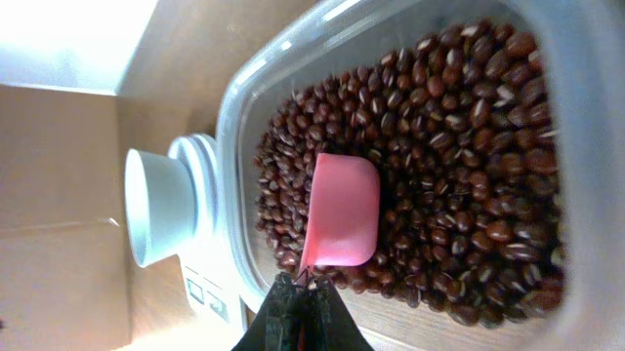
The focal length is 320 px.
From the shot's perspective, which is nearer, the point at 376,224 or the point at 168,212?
the point at 376,224

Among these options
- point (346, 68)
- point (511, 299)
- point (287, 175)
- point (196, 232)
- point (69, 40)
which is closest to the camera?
point (511, 299)

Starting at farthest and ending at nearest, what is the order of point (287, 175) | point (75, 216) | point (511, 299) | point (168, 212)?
point (75, 216) → point (168, 212) → point (287, 175) → point (511, 299)

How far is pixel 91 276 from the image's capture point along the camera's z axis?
0.96 meters

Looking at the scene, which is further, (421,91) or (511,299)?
(421,91)

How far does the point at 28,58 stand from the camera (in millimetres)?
757

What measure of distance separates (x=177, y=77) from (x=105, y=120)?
0.70 meters

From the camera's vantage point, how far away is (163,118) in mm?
562

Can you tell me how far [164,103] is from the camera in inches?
21.75

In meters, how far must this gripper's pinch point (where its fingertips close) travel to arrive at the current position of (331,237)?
0.02

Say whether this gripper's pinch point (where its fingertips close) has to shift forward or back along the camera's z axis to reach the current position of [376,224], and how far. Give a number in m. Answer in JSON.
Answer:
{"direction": "forward", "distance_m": 0.019}

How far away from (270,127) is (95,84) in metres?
1.02

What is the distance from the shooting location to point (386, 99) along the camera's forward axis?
12.1cm

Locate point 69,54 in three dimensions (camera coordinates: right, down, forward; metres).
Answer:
(-0.571, -0.288, 0.746)

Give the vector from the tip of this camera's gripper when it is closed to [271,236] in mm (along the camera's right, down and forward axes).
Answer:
(-19, -3, 69)

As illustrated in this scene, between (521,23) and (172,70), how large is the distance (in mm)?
523

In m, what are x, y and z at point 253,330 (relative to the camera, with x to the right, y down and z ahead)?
(-0.011, 0.031, 0.063)

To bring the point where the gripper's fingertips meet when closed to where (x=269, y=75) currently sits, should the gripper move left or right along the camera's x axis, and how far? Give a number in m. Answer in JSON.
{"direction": "left", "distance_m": 0.018}

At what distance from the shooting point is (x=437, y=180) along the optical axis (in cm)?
10.9

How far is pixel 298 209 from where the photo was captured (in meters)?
0.15

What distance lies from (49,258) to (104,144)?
36.7 cm

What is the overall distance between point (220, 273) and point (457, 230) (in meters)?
0.26

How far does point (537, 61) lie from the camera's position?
0.08 m

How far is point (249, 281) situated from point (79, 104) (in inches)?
43.53

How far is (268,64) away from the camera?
0.14m

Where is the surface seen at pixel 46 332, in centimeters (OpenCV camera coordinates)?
(-74.7, 44.9, 89.1)

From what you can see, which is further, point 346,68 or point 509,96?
point 346,68
